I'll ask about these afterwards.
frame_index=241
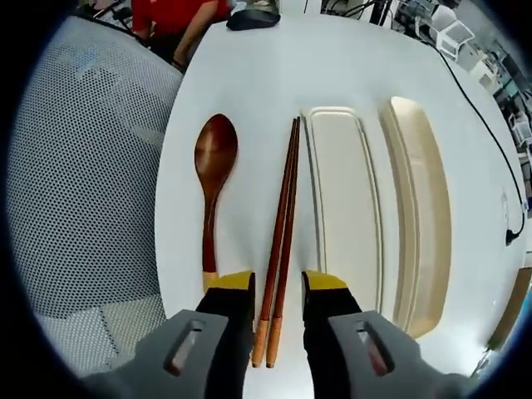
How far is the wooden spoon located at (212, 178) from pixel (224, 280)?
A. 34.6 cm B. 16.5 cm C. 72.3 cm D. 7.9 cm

D

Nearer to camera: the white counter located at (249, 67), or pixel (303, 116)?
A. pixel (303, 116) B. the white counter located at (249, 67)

A

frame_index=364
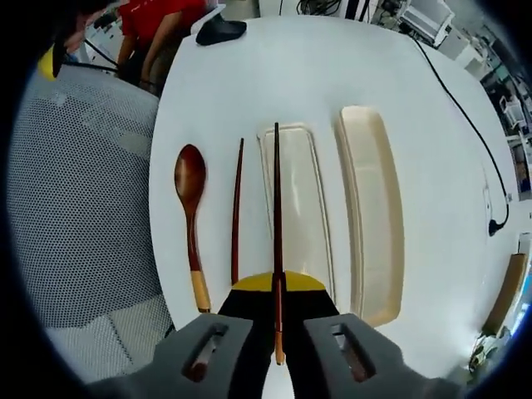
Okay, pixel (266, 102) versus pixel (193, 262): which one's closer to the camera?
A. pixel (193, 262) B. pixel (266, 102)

A

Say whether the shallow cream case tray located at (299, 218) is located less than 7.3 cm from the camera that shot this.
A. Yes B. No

B

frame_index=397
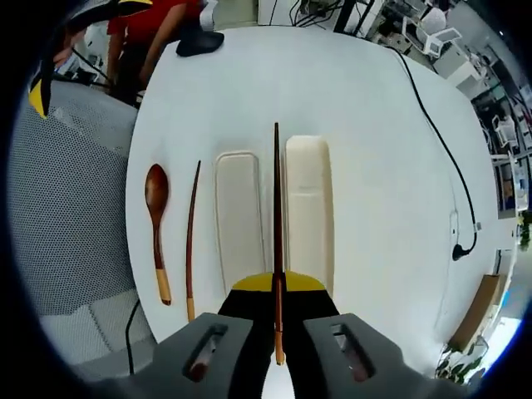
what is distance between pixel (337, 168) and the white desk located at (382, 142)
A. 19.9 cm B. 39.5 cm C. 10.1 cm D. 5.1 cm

C

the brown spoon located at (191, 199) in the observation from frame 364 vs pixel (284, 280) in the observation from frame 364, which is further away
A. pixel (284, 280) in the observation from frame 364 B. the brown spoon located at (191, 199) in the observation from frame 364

B

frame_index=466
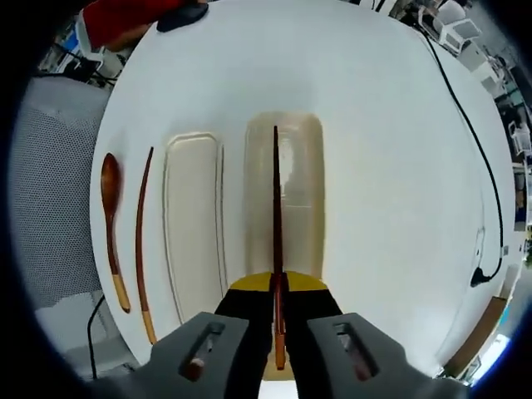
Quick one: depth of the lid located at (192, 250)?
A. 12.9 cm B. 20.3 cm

A

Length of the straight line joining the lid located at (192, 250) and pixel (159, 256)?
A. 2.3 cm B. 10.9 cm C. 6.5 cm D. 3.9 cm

D

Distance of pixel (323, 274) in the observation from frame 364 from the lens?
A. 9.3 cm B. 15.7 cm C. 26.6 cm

B

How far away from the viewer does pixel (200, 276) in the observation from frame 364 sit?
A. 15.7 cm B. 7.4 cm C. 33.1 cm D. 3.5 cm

A

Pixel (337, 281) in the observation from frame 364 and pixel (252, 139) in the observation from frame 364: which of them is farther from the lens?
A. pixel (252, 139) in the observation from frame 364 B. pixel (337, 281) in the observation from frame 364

A

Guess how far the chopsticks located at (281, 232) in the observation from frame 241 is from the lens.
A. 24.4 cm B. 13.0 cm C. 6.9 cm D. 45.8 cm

B

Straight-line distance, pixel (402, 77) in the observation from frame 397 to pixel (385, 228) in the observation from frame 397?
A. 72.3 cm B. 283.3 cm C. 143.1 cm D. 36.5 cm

D

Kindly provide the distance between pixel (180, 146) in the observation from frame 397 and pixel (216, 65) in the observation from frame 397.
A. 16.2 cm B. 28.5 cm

A

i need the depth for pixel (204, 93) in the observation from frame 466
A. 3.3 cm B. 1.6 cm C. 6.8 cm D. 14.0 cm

D

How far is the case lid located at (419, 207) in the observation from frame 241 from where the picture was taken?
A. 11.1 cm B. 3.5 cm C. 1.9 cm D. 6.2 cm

A

